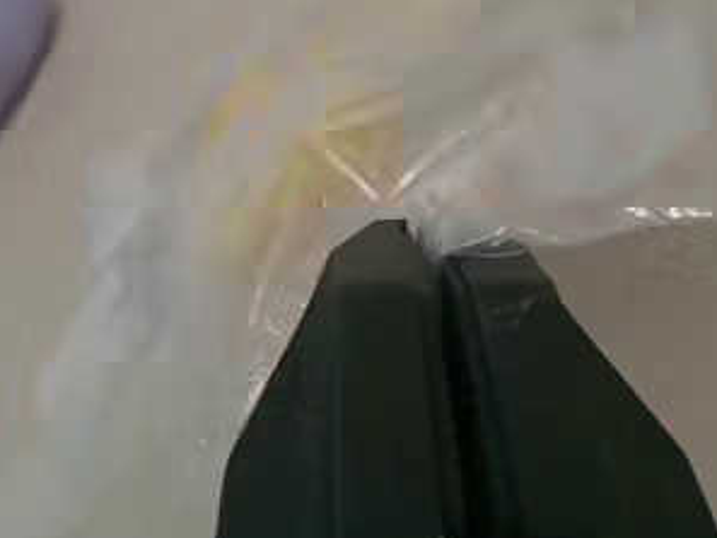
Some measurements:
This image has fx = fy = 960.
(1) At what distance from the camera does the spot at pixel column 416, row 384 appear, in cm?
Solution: 7.0 cm
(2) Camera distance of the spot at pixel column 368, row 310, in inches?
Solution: 3.0 in
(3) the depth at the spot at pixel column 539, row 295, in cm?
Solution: 7.8 cm
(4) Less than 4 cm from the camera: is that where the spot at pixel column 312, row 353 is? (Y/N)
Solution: N
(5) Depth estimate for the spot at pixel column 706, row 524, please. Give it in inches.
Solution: 2.5 in
